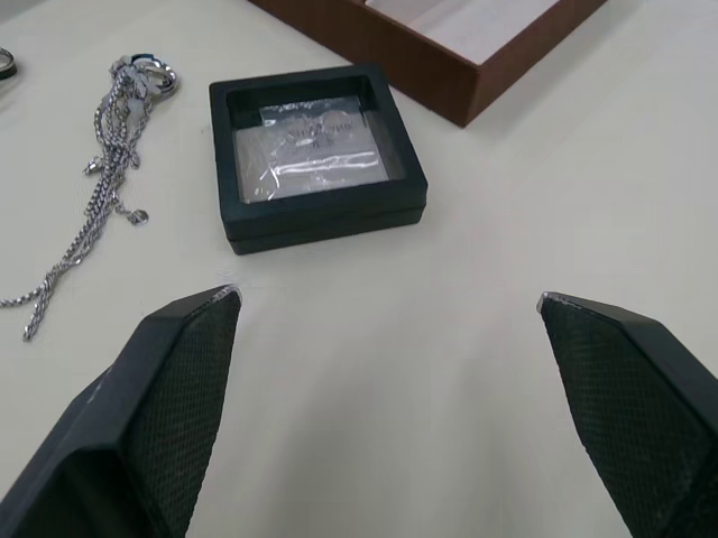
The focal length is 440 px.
So how far away from us is the surface at (447,305) in this picture, in mm?
144 millimetres

What's the spatial distance between the surface at (447,305) and the surface at (629,402), in mm?
76 millimetres

Now find how far the surface at (150,417) is from the surface at (473,444). In mm, please.
91 millimetres

What distance is the surface at (141,24) from the camera at, in mm?
216 millimetres

Does the surface at (302,230) lie farther from the camera than the surface at (629,402)? Yes or no?
yes

